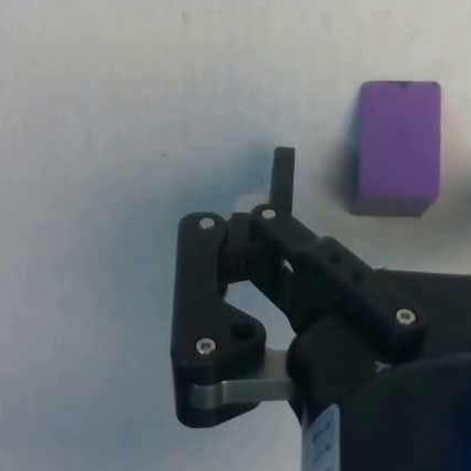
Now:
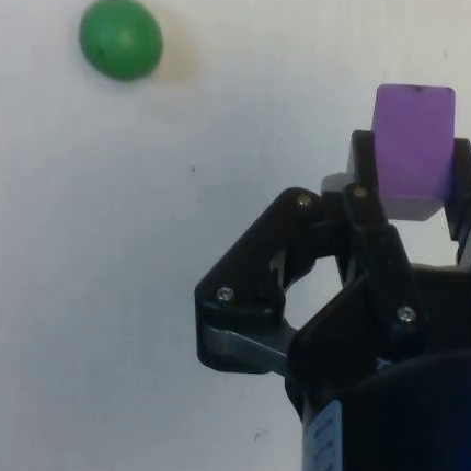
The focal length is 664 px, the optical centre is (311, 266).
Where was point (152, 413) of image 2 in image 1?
[6, 372]
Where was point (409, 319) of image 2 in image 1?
moved
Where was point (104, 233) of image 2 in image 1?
out of view
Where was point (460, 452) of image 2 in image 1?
on the gripper
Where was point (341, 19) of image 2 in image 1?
out of view
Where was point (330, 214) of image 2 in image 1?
moved
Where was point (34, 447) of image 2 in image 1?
out of view
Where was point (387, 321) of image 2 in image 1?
moved
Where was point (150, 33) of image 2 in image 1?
out of view
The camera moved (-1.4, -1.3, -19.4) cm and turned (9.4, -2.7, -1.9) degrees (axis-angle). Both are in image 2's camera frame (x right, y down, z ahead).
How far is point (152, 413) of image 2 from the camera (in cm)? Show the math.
In image 1: (6, 372)
Lens distortion: small
Corrected for the turn = (6, 372) rotated by (-9.4, 2.7, 1.9) degrees = (27, 474)
Parallax in x = 27 − 152 = -125 px
Pixels from centre = 27 − 311 = -284 px
Depth = (focal length × move right − pixels from centre × move ahead) ÷ parallax = (664 × (-1.4) − (-284) × (-19.4)) ÷ (-125) = (-929.6 − 5509.6) ÷ (-125) = -6439.2 ÷ (-125) = 51.5 cm
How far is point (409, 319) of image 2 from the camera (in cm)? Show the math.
In image 1: it moved, so can't triangulate
Estimated depth ≈ 13.6 cm
